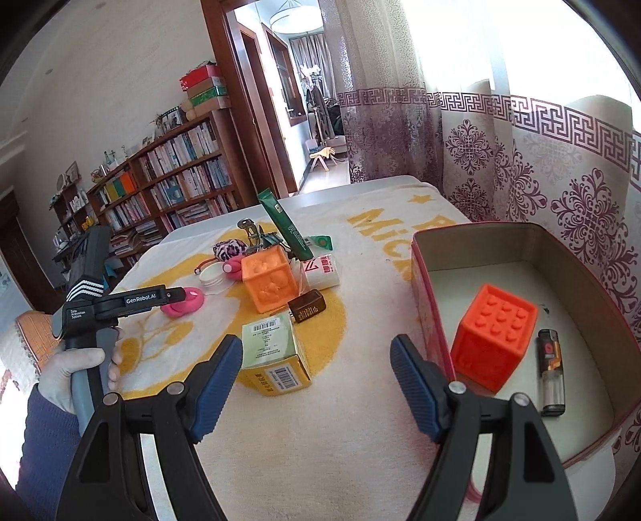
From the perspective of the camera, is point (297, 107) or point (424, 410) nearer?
point (424, 410)

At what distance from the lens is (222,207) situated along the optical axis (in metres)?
1.575

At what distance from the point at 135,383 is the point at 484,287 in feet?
1.248

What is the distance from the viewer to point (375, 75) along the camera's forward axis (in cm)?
46.3

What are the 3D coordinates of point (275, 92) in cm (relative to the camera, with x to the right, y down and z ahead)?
(-46.4, -210.6, 226.5)

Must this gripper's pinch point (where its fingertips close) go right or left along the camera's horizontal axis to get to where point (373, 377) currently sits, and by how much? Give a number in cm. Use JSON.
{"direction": "right", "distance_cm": 4.6}

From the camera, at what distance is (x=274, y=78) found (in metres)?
2.242

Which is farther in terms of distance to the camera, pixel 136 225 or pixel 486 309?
pixel 136 225

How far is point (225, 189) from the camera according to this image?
146.1 centimetres

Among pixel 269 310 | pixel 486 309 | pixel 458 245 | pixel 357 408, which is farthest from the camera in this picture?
pixel 269 310

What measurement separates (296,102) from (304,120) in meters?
0.431

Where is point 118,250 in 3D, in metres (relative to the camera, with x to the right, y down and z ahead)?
(-1.916, -0.227, 1.819)

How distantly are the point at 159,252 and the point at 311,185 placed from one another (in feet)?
8.826

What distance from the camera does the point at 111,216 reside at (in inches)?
65.87

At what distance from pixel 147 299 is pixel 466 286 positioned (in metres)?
0.338

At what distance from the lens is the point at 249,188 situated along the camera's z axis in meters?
1.558

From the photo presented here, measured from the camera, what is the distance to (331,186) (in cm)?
284.3

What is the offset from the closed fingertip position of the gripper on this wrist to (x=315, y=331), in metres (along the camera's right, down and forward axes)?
(-0.001, 0.022, 0.114)

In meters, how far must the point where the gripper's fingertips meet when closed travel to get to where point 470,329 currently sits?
0.100

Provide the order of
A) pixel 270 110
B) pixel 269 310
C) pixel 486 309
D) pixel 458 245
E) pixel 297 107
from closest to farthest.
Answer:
1. pixel 486 309
2. pixel 458 245
3. pixel 269 310
4. pixel 270 110
5. pixel 297 107

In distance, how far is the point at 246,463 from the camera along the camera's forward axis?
0.140m

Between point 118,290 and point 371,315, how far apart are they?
57.4 cm

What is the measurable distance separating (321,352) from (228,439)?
11.7 centimetres

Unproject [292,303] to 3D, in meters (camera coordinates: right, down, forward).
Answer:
(-0.025, 0.031, 0.259)

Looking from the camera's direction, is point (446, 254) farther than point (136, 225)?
No

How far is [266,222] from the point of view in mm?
531

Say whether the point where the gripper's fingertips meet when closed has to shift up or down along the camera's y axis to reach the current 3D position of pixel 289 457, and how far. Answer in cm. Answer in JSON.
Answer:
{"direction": "down", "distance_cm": 9.7}
